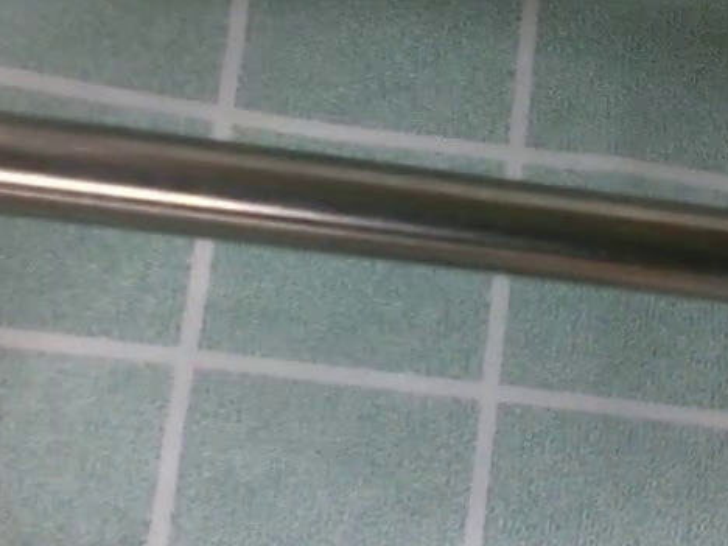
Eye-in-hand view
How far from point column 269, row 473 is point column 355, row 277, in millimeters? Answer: 34 mm
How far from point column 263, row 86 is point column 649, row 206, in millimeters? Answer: 90 mm
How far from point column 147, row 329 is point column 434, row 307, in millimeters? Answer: 45 mm
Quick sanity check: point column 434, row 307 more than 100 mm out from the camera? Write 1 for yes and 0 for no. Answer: 1
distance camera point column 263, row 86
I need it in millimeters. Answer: 232 mm
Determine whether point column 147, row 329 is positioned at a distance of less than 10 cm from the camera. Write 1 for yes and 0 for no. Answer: 0
